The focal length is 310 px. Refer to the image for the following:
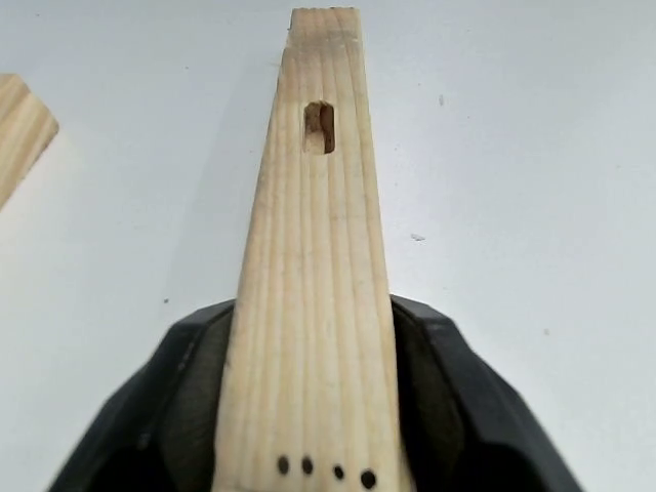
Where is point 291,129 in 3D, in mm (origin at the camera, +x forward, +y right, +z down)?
(108, -12, -49)

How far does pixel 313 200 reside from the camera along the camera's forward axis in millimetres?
93

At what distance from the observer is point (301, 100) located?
115 millimetres

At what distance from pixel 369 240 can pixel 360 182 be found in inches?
0.84

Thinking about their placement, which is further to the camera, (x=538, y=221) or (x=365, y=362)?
(x=538, y=221)

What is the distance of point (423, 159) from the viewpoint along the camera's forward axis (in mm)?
144

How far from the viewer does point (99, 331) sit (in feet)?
0.36

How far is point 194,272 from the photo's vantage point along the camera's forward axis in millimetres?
121

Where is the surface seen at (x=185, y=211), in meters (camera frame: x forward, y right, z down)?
(0.135, -0.061, -0.025)

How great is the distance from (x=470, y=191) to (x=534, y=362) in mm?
72

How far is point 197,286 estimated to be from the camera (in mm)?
117

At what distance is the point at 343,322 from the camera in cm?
7.3

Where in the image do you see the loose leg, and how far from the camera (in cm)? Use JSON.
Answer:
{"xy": [313, 257], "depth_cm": 8.3}

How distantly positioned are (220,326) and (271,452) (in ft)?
0.10

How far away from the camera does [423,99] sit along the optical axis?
0.17m

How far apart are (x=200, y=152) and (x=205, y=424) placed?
13.0 cm

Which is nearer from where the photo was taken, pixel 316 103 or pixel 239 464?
pixel 239 464
